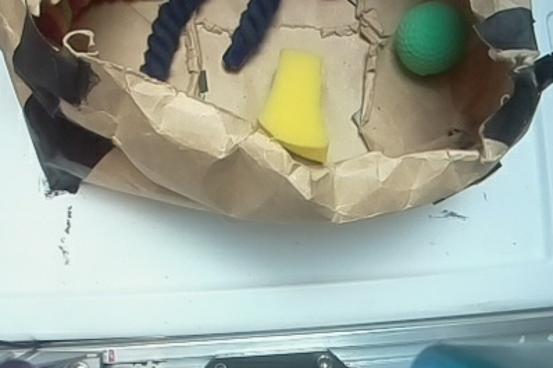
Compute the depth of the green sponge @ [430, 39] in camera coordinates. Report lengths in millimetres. 252 mm
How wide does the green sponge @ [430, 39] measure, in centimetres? 4 cm
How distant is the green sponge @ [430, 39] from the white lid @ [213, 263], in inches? 7 in
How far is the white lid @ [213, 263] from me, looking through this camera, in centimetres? 28 cm
